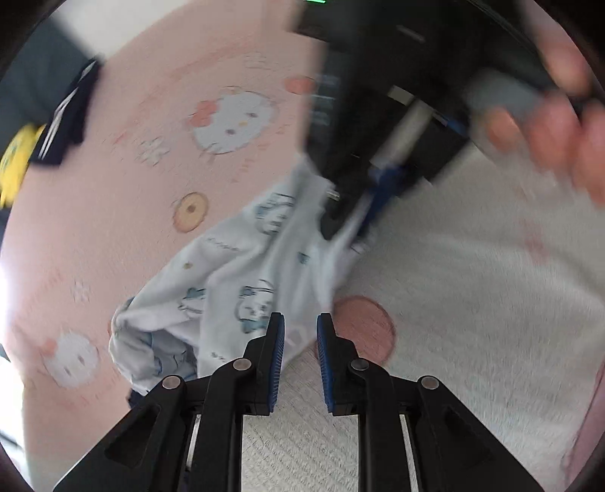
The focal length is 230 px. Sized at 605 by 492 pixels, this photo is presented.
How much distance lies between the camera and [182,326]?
150mm

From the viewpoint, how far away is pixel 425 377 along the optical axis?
6.3 cm

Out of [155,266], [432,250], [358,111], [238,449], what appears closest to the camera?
[238,449]

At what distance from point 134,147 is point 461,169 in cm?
47.1

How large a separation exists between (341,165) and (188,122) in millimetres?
386

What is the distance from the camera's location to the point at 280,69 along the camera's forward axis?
1.275 ft

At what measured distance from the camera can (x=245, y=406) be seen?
0.063 metres

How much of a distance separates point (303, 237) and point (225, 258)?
0.057 m

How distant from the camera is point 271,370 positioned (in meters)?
0.076

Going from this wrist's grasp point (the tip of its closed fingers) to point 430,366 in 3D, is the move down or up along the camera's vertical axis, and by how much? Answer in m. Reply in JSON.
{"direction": "down", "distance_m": 0.024}

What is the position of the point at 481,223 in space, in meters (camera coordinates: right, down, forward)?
(0.122, -0.024, 0.120)

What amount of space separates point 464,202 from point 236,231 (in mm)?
169

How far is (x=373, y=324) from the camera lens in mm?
137

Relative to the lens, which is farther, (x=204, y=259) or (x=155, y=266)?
(x=155, y=266)

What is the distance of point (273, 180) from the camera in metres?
0.286

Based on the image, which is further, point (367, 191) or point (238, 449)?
point (367, 191)

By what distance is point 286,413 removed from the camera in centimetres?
13.5

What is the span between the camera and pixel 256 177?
312 mm

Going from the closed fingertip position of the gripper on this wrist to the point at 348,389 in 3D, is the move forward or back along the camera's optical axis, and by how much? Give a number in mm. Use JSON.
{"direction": "back", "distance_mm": 64}

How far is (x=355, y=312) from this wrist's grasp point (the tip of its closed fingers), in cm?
4.1

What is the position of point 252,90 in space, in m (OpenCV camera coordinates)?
(-0.095, -0.343, 0.377)

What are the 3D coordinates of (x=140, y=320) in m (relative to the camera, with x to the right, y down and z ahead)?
(-0.121, 0.046, 0.143)

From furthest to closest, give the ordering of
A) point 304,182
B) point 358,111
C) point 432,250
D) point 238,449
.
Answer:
point 304,182
point 432,250
point 358,111
point 238,449

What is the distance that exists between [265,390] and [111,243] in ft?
1.380

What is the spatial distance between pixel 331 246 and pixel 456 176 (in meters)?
0.118

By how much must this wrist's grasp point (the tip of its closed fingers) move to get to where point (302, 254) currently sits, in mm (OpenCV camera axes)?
(2, -38, 25)
